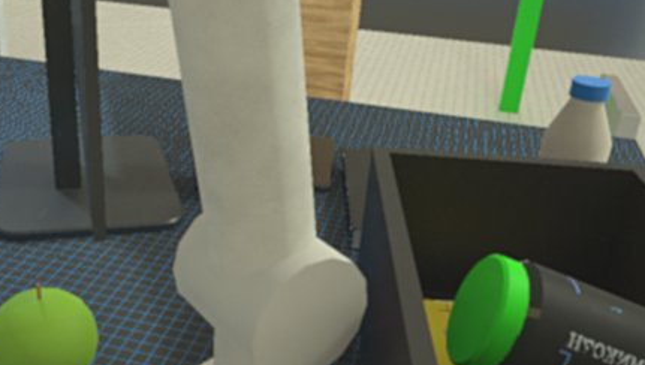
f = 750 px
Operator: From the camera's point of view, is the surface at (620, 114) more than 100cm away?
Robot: yes
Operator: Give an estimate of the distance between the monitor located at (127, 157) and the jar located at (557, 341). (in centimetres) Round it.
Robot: 52cm
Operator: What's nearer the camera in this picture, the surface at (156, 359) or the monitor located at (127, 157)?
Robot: the surface at (156, 359)
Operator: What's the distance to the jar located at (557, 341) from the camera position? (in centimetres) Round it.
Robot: 40cm
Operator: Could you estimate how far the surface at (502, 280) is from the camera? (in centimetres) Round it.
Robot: 41cm
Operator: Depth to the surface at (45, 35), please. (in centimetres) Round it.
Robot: 64cm
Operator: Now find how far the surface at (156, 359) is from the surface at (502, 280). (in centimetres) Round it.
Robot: 24cm
